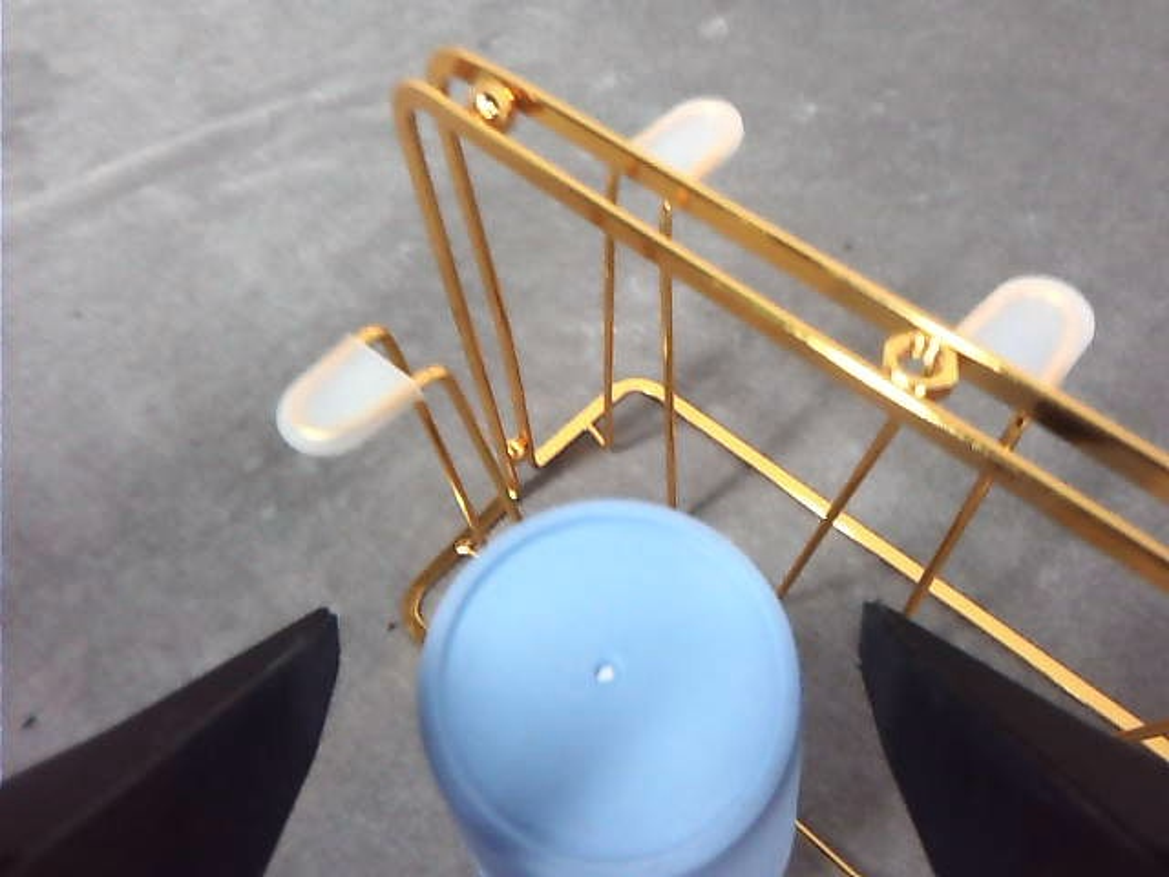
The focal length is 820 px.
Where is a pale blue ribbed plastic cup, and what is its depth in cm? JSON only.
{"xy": [610, 675], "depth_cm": 11.9}
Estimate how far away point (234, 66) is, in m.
0.45
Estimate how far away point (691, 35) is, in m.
0.43
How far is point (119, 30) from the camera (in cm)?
47.3
